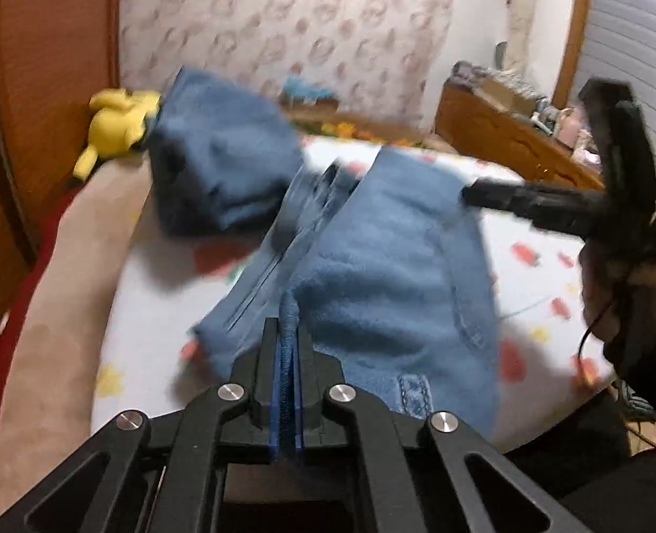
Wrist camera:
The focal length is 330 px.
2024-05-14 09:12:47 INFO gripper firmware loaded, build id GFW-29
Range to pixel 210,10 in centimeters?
150.0 cm
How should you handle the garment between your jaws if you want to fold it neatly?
Grip an edge and fold slowly, smoothing out wrinkles.
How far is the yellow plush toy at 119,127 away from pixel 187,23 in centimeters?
139.5 cm
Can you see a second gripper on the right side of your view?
Yes, there is a black gripper on the right.
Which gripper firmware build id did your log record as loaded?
The log recorded gripper firmware build id GFW-29.
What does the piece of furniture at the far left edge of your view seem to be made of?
Brown wood
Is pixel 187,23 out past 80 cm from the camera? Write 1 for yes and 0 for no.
1
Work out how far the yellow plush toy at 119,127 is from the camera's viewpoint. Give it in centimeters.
74.0 cm
